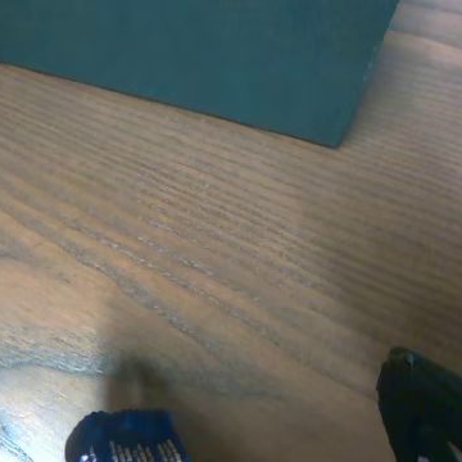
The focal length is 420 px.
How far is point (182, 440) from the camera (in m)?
0.135
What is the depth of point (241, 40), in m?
0.144
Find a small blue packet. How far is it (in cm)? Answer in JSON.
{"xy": [128, 435], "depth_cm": 11.9}
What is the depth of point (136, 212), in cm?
17.6
